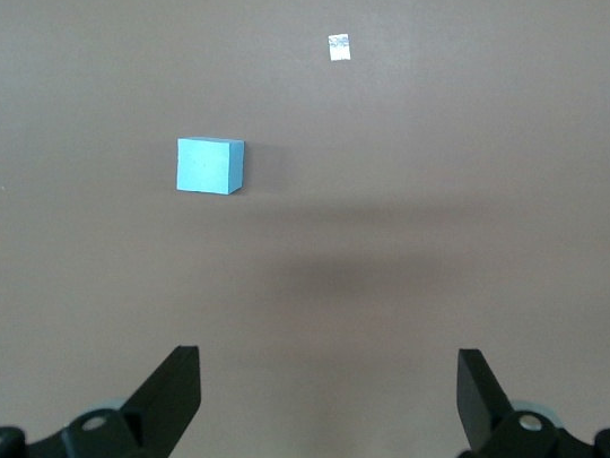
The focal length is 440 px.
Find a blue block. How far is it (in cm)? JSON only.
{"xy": [210, 166], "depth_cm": 50.4}
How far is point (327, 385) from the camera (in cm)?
60.6
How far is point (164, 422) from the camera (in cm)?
12.4
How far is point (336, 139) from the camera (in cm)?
55.0
